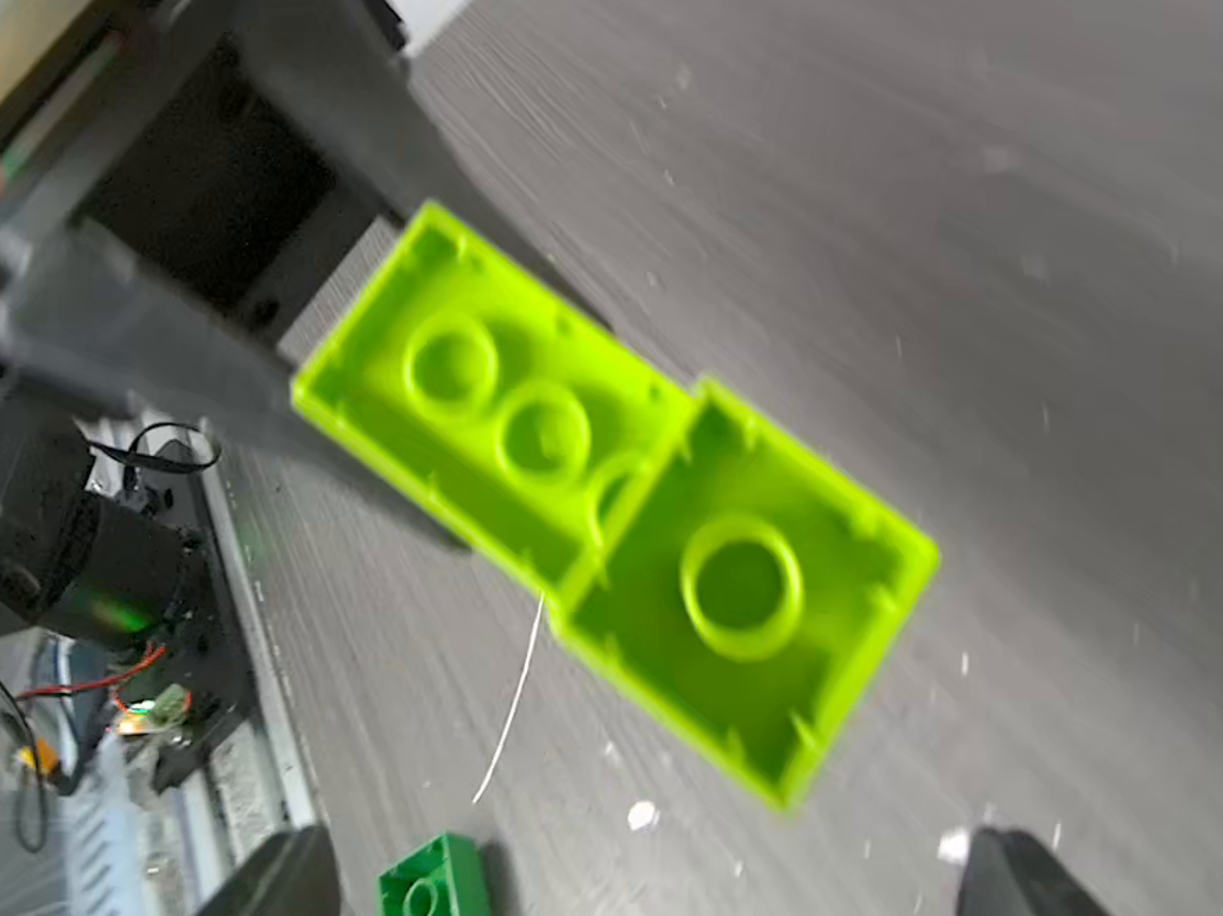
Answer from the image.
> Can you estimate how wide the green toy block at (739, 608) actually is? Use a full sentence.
Edge to edge, the green toy block at (739, 608) spans 3.6 centimetres.
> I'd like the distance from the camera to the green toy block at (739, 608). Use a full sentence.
The green toy block at (739, 608) is at a depth of 11.9 centimetres.
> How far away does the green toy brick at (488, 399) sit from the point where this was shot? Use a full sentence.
In camera coordinates, the green toy brick at (488, 399) has a depth of 13.1 centimetres.
